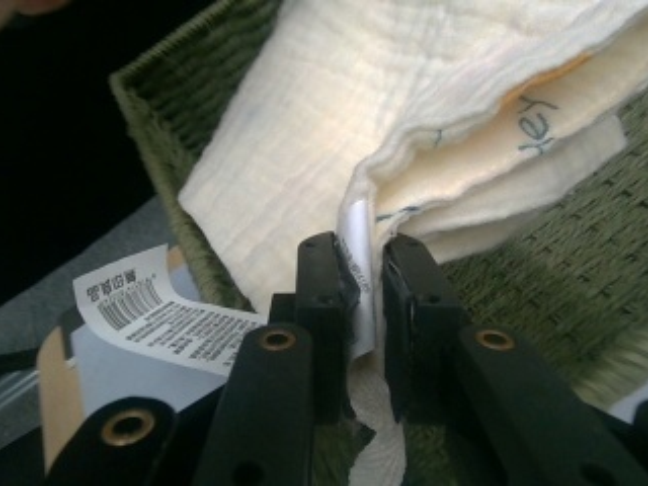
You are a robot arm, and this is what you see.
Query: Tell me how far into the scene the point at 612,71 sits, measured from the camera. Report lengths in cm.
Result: 10.8
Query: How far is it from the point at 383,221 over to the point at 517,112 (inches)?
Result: 1.9
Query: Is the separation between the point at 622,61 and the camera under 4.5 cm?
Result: No.
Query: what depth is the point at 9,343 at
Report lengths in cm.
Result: 122.3
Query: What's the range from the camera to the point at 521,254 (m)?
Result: 0.230
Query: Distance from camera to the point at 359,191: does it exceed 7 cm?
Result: Yes.
